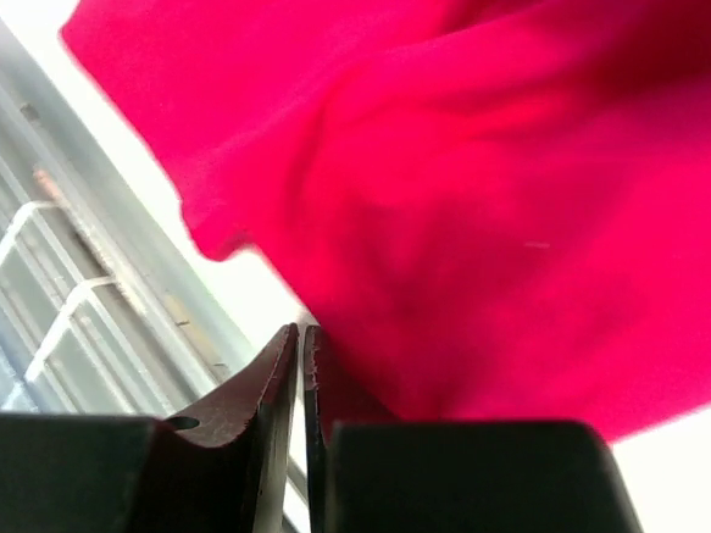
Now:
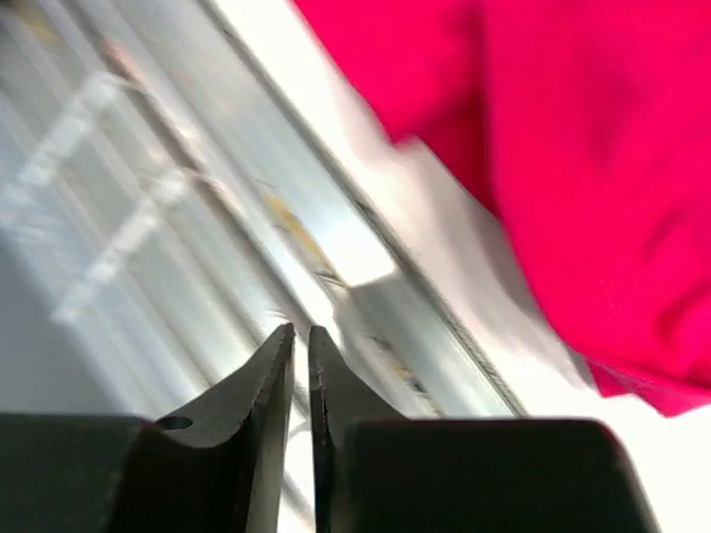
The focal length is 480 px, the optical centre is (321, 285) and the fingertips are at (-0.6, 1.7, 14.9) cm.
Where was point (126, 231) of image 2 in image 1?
[52, 334]
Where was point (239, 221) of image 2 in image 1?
[141, 319]
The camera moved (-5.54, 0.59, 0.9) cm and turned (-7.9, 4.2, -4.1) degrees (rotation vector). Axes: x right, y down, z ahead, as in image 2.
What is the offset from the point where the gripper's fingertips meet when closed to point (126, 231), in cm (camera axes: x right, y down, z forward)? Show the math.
Same point in image 1: (52, 334)
Lens distortion: small
Corrected for the turn = (52, 334) rotated by (7.9, -4.2, 4.1) degrees = (4, 247)
Disparity in x = 4 − 126 = -122 px
Pixels from centre = 4 − 321 = -317 px
Depth = (focal length × move right − pixels from centre × move ahead) ÷ disparity = (480 × (-5.54) − (-317) × 0.9) ÷ (-122) = (-2659.2 − (-285.3)) ÷ (-122) = -2373.9 ÷ (-122) = 19.5 cm
Right of the camera = (x − centre x) × depth ÷ focal length = (126 − 321) × 19.5 ÷ 480 = -7.9 cm
Down from the camera = (y − centre y) × depth ÷ focal length = (231 − 285) × 19.5 ÷ 480 = -2.2 cm
Offset = (right, down, depth) − fingertips = (-7.9, -2.2, 19.5) − (-0.6, 1.7, 14.9) = (-7.3, -3.9, 4.6) cm
If I closed now, would that point be between the fingertips? no
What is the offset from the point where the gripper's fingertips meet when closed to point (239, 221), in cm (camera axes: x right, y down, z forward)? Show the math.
Same point in image 1: (141, 319)
Lens distortion: small
Corrected for the turn = (141, 319) rotated by (7.9, -4.2, 4.1) degrees = (100, 238)
Disparity in x = 100 − 239 = -139 px
Pixels from centre = 100 − 321 = -221 px
Depth = (focal length × move right − pixels from centre × move ahead) ÷ disparity = (480 × (-5.54) − (-221) × 0.9) ÷ (-139) = (-2659.2 − (-198.9)) ÷ (-139) = -2460.3 ÷ (-139) = 17.7 cm
Right of the camera = (x − centre x) × depth ÷ focal length = (239 − 321) × 17.7 ÷ 480 = -3.0 cm
Down from the camera = (y − centre y) × depth ÷ focal length = (221 − 285) × 17.7 ÷ 480 = -2.4 cm
Offset = (right, down, depth) − fingertips = (-3.0, -2.4, 17.7) − (-0.6, 1.7, 14.9) = (-2.4, -4.1, 2.8) cm
If I closed now, would that point be between the fingertips? no
